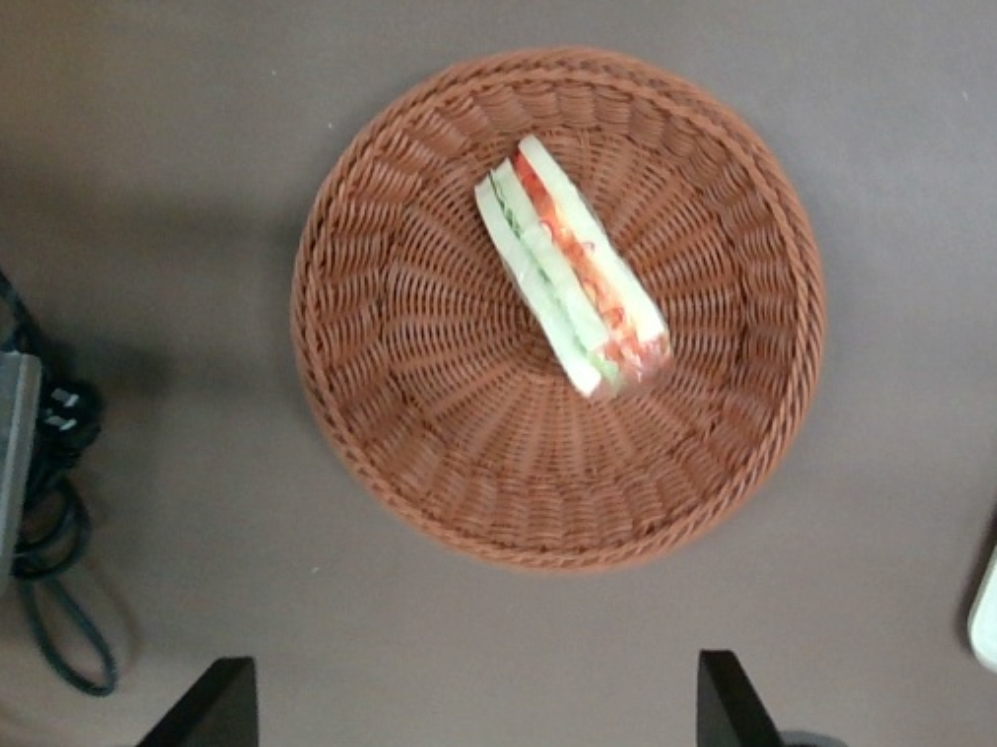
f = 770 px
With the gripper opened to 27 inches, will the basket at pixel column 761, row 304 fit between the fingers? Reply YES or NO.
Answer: YES
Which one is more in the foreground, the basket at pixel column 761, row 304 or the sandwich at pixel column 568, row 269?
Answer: the sandwich
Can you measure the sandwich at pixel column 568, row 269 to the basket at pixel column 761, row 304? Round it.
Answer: 5 inches
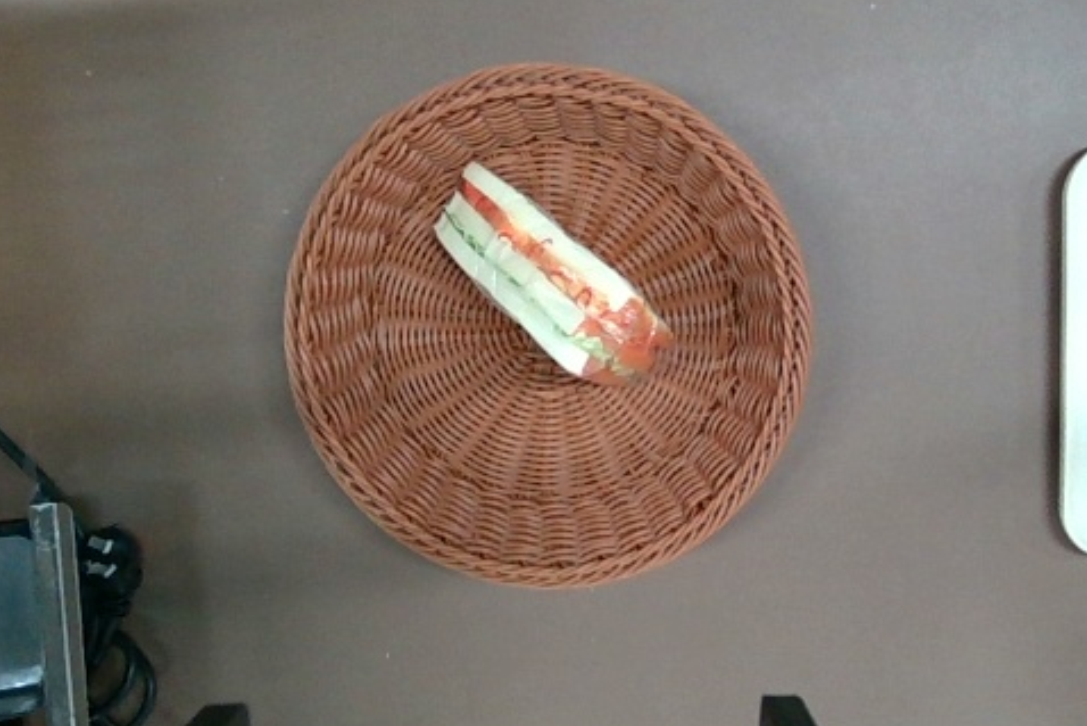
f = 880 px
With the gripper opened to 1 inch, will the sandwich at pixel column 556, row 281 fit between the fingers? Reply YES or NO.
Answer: NO
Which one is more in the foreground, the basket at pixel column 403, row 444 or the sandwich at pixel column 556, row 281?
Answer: the sandwich
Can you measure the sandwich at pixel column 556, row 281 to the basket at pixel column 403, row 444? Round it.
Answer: 7 inches
